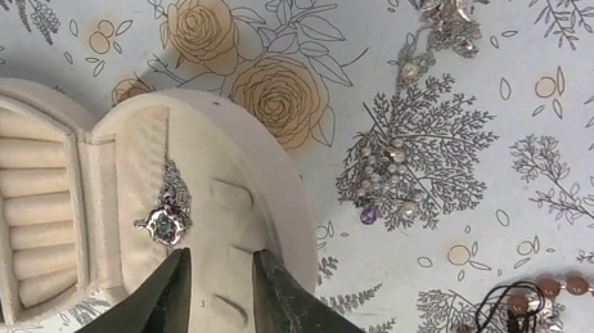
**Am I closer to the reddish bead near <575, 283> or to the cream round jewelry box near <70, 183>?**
The cream round jewelry box.

